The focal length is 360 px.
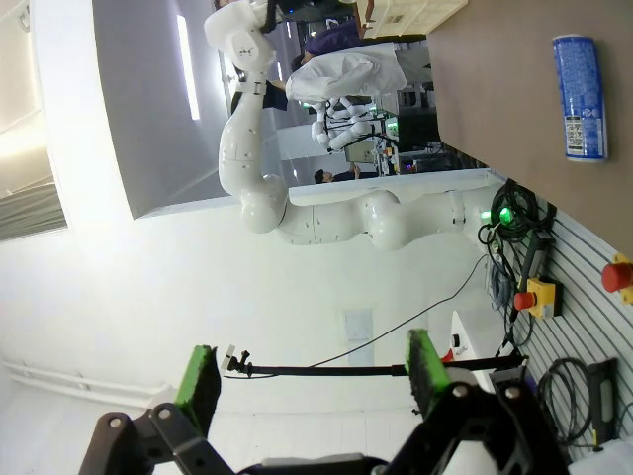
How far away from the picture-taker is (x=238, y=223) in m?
1.970

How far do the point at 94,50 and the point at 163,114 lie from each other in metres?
0.815

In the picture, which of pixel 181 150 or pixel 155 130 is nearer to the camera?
pixel 155 130

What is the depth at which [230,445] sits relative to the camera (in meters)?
2.425

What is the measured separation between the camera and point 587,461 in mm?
440

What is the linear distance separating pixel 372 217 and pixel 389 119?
2102mm

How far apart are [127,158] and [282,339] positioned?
5.011ft

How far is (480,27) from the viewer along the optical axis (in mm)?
542

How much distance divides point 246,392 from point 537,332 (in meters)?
2.400

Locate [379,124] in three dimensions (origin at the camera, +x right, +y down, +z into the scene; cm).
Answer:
(52.6, -100.8, 285.7)

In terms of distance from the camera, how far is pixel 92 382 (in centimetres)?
251.7

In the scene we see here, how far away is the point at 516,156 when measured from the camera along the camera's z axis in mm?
528

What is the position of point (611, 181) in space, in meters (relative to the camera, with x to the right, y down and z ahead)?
(0.319, -0.067, 0.287)

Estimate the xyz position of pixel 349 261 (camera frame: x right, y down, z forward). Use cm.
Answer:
(18.8, 10.2, 203.5)

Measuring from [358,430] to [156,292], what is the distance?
182.0cm

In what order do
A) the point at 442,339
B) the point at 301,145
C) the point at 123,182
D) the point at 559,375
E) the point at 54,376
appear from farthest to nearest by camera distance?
the point at 301,145 → the point at 54,376 → the point at 442,339 → the point at 123,182 → the point at 559,375

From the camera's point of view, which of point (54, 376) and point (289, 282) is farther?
point (54, 376)

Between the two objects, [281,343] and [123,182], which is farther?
[281,343]

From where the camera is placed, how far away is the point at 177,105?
2561mm

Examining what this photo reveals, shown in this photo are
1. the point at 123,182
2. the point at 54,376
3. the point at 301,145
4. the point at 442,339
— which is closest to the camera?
the point at 123,182

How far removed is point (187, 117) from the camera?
272.0cm

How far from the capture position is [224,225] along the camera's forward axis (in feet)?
6.481

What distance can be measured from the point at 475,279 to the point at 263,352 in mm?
1458
